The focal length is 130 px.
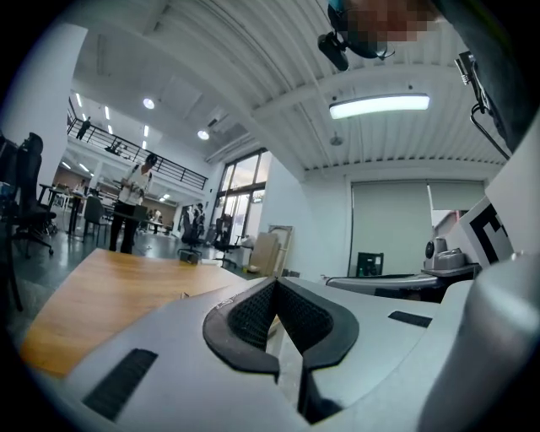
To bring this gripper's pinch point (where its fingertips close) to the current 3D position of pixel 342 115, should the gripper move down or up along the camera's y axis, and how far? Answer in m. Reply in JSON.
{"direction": "up", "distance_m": 1.193}

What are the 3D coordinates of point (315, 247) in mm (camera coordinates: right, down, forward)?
(881, 695, 2556)

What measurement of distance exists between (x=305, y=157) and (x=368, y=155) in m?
1.281

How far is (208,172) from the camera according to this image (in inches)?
251.36

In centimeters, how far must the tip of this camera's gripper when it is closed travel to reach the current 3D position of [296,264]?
279.2

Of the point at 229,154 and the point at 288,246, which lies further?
the point at 229,154

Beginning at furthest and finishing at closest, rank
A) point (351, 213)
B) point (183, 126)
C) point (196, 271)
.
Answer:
point (183, 126) > point (351, 213) > point (196, 271)

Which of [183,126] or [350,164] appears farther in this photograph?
[183,126]

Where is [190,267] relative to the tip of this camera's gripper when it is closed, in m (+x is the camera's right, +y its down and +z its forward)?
(-0.636, 0.353, 0.720)

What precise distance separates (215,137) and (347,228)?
6.436 metres

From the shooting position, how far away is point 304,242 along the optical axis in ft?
8.894

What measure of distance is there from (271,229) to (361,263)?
7.065 ft

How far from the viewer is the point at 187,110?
3.725m

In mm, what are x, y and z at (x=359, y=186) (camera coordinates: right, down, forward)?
(1938, -619, 2504)

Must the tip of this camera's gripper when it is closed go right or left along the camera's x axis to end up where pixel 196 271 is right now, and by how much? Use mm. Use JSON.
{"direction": "left", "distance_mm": 564}

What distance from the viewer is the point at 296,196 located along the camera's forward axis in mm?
3138

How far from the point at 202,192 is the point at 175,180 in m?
1.425

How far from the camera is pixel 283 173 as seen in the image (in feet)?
11.729

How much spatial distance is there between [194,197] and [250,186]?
317.8cm

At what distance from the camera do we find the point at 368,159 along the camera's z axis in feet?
6.914

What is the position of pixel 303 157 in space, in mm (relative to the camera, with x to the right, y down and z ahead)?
(656, -1241, 2593)

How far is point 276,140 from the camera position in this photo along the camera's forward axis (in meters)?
2.038

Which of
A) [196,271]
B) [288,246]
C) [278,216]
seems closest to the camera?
[196,271]

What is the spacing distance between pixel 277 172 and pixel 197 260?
331.0cm

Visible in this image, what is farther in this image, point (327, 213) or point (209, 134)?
point (209, 134)

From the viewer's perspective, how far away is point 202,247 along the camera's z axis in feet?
14.090

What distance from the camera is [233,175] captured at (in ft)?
18.602
